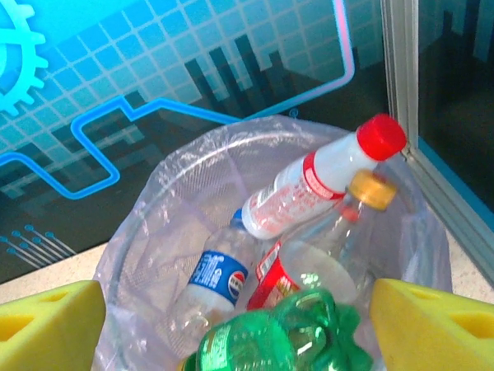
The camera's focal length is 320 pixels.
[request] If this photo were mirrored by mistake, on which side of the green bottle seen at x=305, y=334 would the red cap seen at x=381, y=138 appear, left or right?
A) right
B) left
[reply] B
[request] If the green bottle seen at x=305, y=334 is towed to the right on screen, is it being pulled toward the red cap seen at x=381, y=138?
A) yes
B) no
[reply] A
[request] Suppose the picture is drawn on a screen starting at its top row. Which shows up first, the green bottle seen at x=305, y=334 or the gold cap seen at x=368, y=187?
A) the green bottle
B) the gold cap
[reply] B
